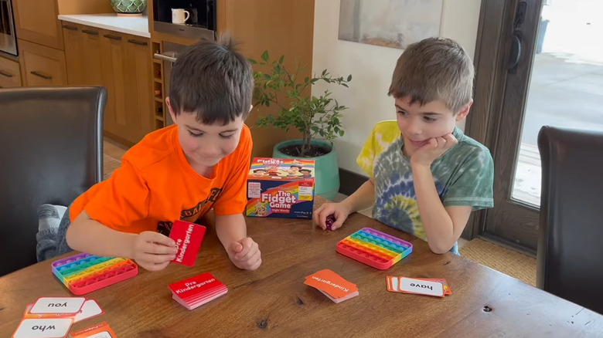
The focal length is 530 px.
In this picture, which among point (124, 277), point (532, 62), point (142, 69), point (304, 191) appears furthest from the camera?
point (142, 69)

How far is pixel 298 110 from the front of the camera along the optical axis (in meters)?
2.98

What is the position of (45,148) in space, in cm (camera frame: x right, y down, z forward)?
(-68, -5, 140)

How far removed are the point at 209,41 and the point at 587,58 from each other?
6.55ft

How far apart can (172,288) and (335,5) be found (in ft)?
8.32

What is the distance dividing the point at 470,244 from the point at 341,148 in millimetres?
1027

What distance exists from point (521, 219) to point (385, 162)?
5.10 ft

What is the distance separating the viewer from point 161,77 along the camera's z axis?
3.61m

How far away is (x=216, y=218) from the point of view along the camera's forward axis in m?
1.25

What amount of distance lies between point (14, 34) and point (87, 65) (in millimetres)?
1249

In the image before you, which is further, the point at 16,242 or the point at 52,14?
the point at 52,14

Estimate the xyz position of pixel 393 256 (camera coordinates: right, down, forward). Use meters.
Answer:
(0.19, 0.18, 1.08)

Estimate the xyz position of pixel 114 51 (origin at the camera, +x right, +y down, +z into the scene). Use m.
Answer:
(-1.40, -0.88, 3.92)

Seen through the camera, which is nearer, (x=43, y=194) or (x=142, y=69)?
(x=43, y=194)

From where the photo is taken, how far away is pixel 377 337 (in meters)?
0.85

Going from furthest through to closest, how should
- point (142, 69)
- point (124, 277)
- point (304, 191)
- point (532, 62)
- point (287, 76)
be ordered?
point (142, 69)
point (287, 76)
point (532, 62)
point (304, 191)
point (124, 277)

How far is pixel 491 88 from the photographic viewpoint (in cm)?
257

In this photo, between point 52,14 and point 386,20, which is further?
point 52,14

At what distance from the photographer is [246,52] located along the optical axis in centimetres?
309

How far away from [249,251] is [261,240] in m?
0.14

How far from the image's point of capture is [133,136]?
4098mm

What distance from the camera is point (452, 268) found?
107 cm

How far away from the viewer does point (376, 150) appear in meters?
1.49
